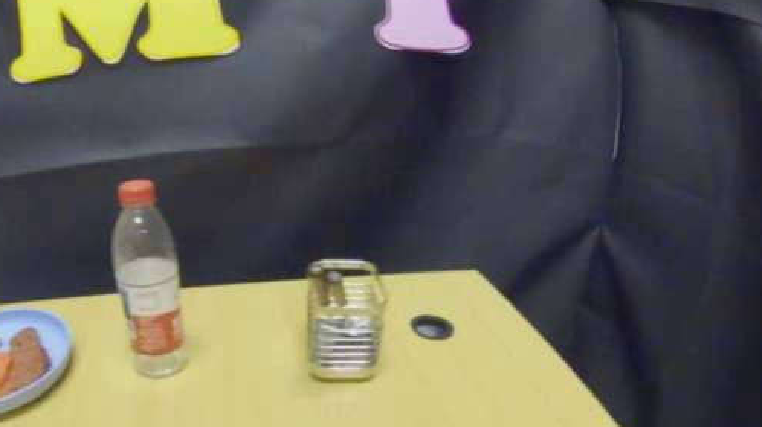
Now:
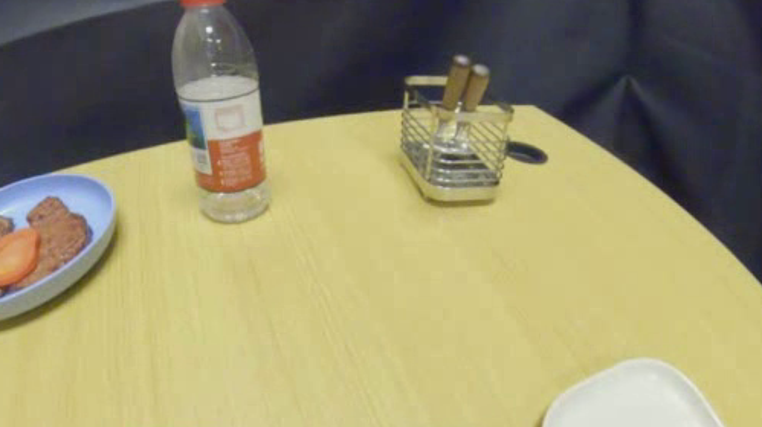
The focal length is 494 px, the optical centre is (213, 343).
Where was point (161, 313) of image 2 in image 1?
out of view
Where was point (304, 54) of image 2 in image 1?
[269, 215]
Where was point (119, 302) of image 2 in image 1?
[52, 423]
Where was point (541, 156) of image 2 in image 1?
[448, 331]
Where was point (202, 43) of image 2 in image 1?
[133, 234]
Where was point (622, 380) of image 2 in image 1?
out of view
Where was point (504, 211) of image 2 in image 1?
[378, 388]
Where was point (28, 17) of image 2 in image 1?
[45, 155]
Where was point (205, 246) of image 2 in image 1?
[126, 392]
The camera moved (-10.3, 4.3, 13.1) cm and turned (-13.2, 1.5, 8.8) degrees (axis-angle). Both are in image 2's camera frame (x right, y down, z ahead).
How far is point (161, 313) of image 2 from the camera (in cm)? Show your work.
In image 1: out of view, so can't triangulate
Depth by eye ~ 35.6 cm
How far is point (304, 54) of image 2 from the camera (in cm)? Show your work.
In image 1: (269, 215)
Lens distortion: too large to triangulate
Depth by eye ~ 57.7 cm
